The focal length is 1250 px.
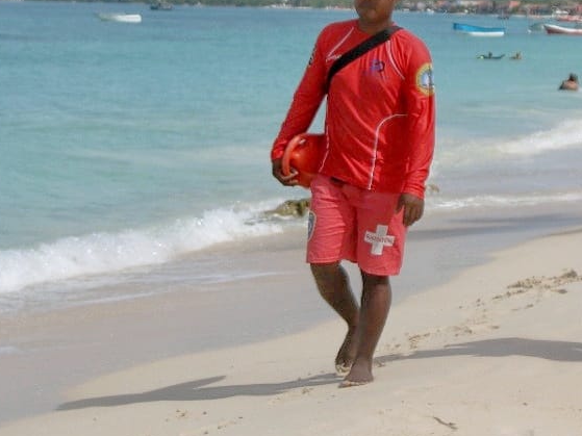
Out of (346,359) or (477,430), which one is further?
(346,359)

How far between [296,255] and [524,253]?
7.00 feet

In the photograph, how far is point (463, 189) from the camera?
15968 millimetres

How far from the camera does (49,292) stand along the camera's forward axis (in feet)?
32.7

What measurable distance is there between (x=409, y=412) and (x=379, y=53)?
148cm

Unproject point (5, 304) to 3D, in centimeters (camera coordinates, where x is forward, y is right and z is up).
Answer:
(957, -211, -63)

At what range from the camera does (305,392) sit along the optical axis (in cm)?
567

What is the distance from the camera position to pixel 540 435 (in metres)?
4.57

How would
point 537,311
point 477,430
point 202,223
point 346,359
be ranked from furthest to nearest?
point 202,223
point 537,311
point 346,359
point 477,430

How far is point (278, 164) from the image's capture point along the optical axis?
5.43m

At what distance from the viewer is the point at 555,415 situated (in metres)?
4.79

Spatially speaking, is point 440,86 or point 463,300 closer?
point 463,300

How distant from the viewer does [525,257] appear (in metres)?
10.0

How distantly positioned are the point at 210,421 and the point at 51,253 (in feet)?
21.0

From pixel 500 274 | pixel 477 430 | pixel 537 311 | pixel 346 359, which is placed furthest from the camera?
pixel 500 274

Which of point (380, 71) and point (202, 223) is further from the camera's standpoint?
point (202, 223)

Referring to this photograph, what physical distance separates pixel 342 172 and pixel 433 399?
103 centimetres

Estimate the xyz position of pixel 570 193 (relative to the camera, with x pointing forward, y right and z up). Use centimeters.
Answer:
(1536, 345, 30)

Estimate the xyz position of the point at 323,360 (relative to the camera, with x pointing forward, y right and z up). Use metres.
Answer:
(6.78, 0.18, -0.76)

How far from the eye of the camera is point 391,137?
529cm

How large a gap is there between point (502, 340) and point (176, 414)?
66.9 inches

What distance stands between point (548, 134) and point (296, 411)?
20.1 meters

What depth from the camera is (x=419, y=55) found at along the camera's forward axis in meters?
5.16
